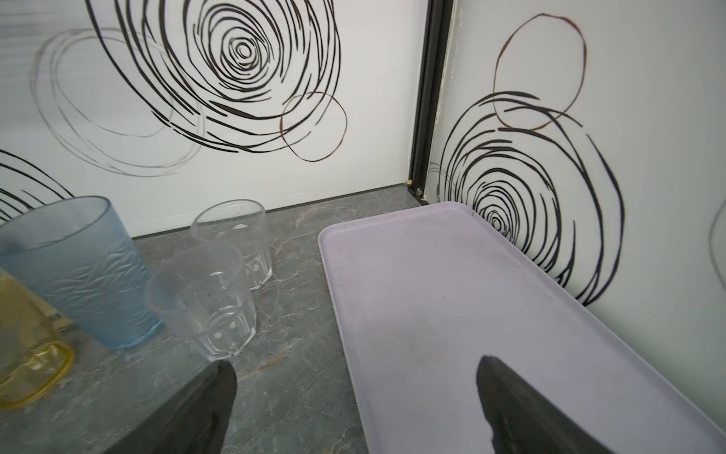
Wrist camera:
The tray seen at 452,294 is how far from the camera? 12.7 inches.
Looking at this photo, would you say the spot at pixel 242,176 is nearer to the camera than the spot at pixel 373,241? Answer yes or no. No.
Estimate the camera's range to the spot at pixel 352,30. 15.9 inches.
